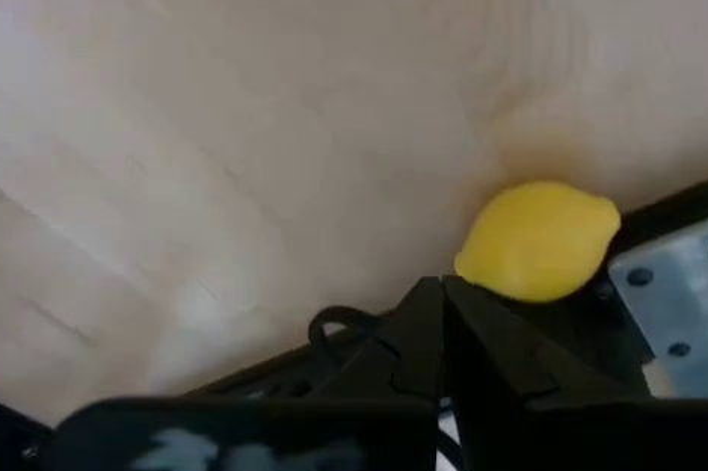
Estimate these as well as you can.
Would you need to subtract from the yellow fruit located at 545,227's x-coordinate to reach the centre's x?
yes
Could the gripper sweep through the whole right half of the photo and hit the yellow fruit located at 545,227?
yes
